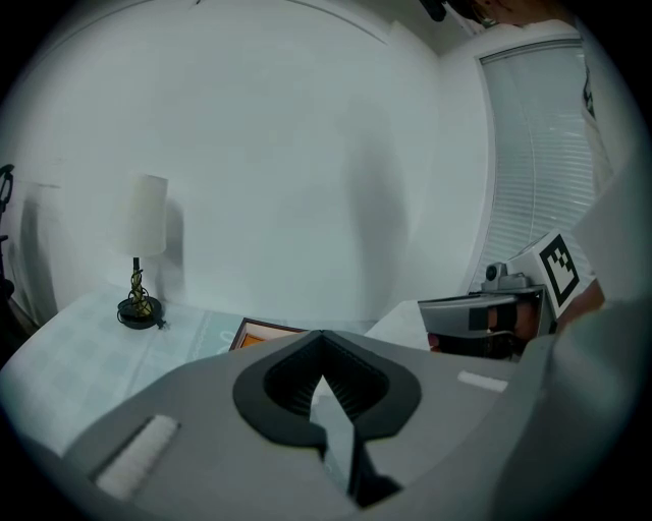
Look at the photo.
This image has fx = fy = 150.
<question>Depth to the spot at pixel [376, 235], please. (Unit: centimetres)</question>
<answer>The camera is 58.5 cm from the spot at pixel [376, 235].</answer>
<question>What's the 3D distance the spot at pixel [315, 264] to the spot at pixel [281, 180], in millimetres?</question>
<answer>290 mm or so.</answer>
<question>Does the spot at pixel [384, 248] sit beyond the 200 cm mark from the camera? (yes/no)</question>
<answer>no</answer>
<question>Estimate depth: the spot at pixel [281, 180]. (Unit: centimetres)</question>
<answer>About 41.7 cm.</answer>
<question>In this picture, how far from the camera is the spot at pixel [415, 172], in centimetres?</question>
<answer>Estimated at 55.5 cm.</answer>
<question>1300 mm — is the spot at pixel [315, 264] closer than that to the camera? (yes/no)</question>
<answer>yes</answer>
